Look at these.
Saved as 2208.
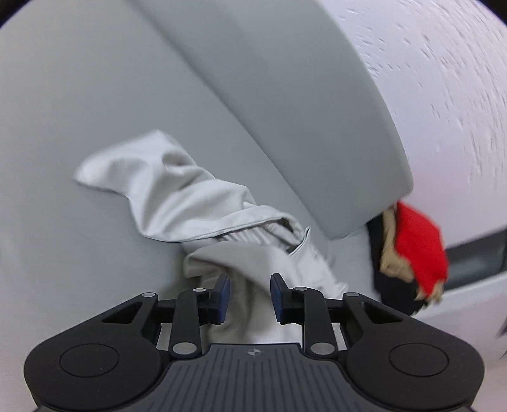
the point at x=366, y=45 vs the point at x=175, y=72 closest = point at x=175, y=72
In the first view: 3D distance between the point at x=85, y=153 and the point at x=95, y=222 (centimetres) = 6.2
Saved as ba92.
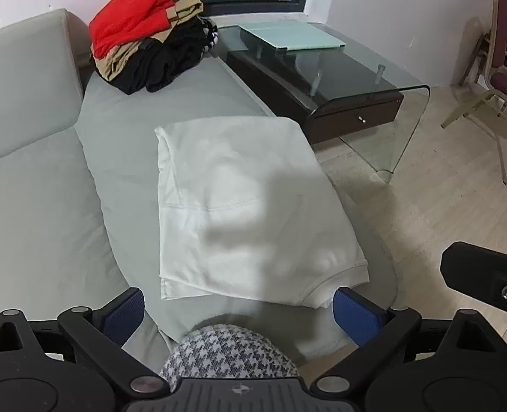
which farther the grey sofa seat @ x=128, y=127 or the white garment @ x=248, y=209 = grey sofa seat
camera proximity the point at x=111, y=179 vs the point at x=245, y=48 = point at x=111, y=179
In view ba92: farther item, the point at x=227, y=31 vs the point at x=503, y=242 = point at x=503, y=242
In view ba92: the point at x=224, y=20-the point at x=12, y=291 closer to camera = point at x=12, y=291
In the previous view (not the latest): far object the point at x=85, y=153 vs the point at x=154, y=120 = point at x=154, y=120
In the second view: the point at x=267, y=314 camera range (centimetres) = 31.3
